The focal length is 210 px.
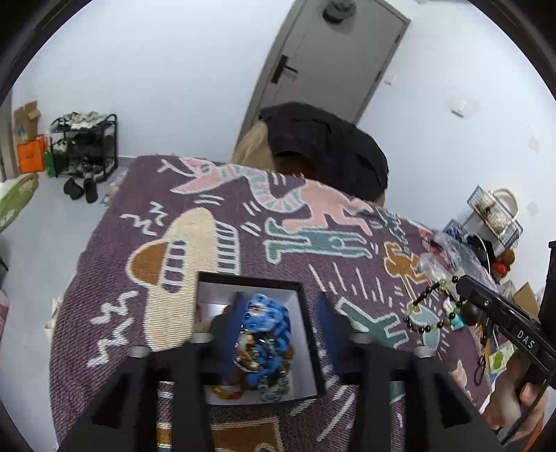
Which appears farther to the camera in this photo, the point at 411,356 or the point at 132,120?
the point at 132,120

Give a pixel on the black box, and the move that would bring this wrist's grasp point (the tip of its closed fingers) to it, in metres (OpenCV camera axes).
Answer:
[306,334], offset (0.025, 0.051, 0.055)

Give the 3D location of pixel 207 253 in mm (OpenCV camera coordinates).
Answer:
(-94, 15, 267)

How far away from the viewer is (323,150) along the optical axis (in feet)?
1.973

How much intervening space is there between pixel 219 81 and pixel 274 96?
16.11 inches

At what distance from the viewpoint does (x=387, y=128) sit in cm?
121.0

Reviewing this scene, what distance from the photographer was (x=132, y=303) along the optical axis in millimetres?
182

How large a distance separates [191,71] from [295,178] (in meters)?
1.339

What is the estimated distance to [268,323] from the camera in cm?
19.2

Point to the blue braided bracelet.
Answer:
(266, 334)

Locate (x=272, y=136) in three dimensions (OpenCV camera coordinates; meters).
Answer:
(-0.019, -0.288, 0.534)

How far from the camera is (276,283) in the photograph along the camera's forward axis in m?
0.205

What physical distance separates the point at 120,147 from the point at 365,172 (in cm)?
178.2

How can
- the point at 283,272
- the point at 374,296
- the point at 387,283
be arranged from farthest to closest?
the point at 387,283
the point at 374,296
the point at 283,272

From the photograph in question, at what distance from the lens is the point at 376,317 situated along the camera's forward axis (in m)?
0.293

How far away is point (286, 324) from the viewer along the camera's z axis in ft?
0.655

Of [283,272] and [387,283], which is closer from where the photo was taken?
[283,272]

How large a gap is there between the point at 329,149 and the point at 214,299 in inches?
22.80

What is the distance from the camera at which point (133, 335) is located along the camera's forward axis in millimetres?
161
